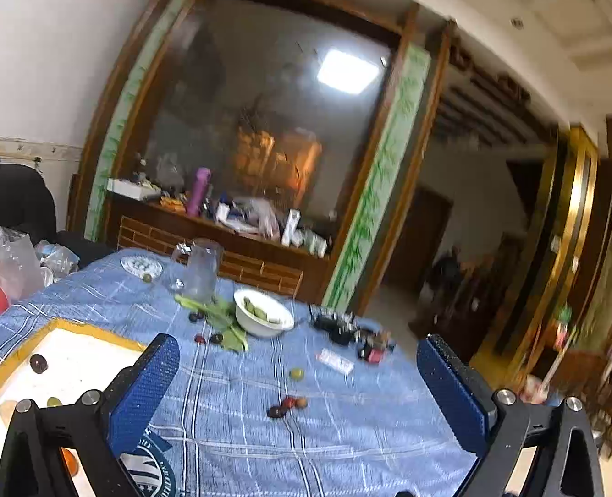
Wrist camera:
what is distance between pixel <227, 150> and pixel <403, 248>
(Unit: meters) Roughly is fine. 4.1 m.
whats closer to the camera pixel <186, 479> or pixel <403, 248> Pixel <186, 479>.
Let me know the depth of pixel <146, 133>. (Unit: meters) Roughly is fine. 1.3 m.
If you stretched a string from pixel <426, 183> straight to pixel <146, 133>, how long would it be? (Unit: meters) Roughly is fine. 4.1 m.
Does pixel <171, 146> or pixel <426, 183> sit farther from the camera? Pixel <426, 183>.
What's the z-distance of pixel <227, 150> from the camera? (Unit: meters) Roughly is fine. 1.4 m.
Pixel <347, 207> — depth? (Unit: meters) Roughly is fine. 1.4 m.
